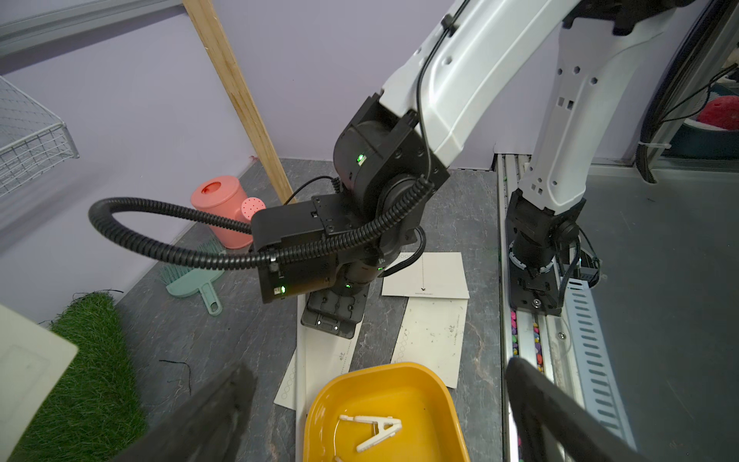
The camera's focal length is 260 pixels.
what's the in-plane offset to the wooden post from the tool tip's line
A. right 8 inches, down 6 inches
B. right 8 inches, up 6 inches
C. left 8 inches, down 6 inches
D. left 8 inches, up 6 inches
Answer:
D
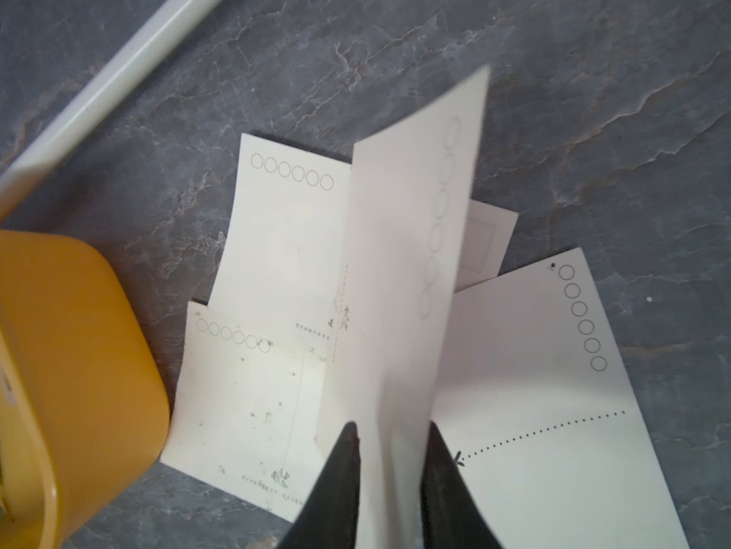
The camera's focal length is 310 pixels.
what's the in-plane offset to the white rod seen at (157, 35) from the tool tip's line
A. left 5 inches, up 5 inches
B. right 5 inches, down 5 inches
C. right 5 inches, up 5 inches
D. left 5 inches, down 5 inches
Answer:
A
